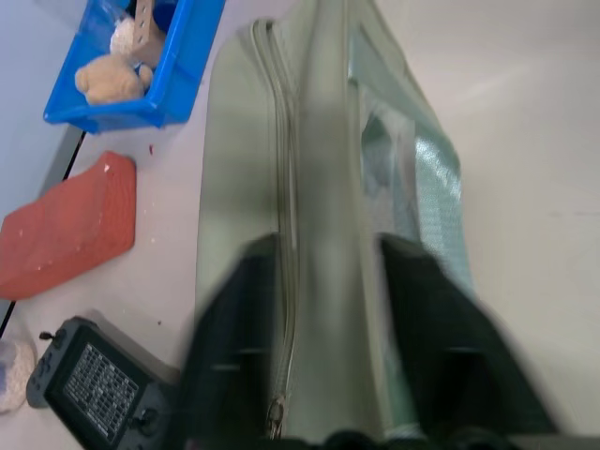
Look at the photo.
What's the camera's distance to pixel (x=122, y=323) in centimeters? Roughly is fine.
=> About 38 cm
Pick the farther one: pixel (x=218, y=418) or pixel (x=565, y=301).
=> Pixel (x=565, y=301)
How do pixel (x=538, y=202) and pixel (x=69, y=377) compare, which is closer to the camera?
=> Pixel (x=538, y=202)
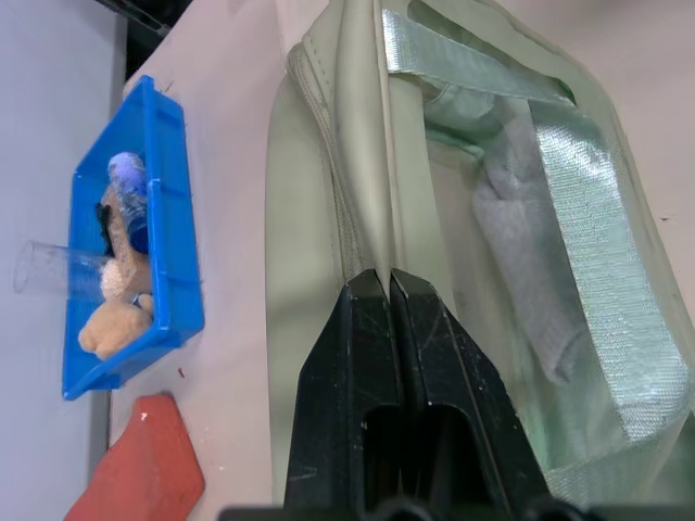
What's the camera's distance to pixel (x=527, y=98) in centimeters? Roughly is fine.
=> About 16 cm
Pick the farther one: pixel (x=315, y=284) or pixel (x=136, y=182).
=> Pixel (x=136, y=182)
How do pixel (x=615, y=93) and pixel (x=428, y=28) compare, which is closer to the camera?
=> Pixel (x=428, y=28)
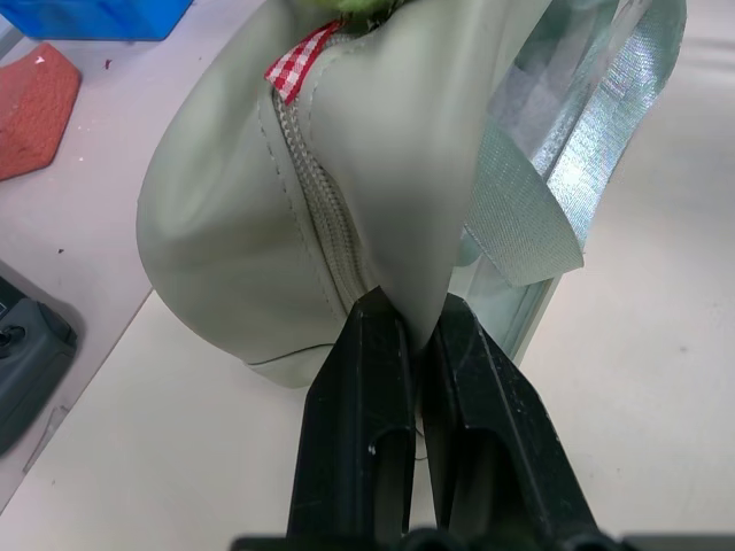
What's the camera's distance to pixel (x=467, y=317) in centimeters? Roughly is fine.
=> About 8 cm
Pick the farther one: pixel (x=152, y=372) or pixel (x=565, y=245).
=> Pixel (x=152, y=372)
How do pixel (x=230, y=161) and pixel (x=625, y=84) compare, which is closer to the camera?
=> Pixel (x=230, y=161)
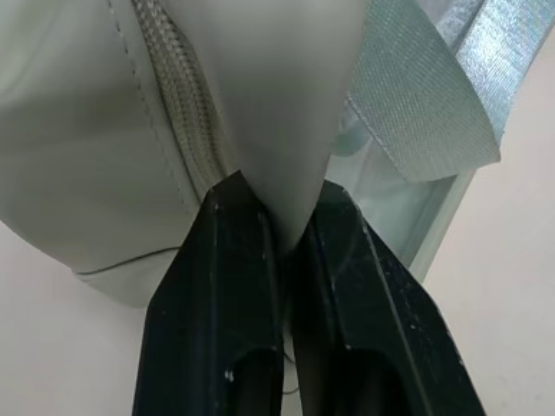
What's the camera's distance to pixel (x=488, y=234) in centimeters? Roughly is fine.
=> About 21 cm
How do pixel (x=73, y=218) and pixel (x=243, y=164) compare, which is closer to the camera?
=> Pixel (x=243, y=164)
